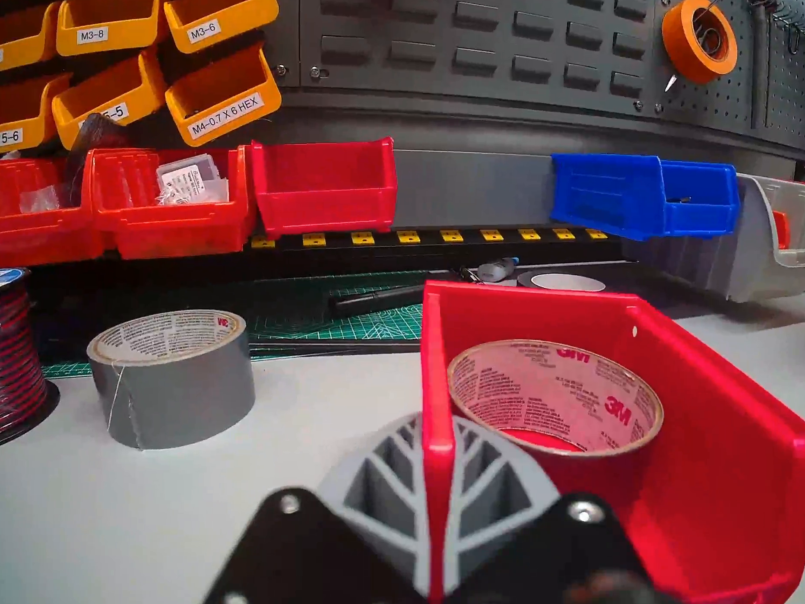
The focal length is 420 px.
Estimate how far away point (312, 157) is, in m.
0.409
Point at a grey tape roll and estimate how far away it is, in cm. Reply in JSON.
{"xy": [173, 373], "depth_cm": 19.6}
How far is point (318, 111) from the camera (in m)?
0.432
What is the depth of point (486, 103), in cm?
48.1
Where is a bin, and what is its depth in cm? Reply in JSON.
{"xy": [215, 19], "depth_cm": 30.6}
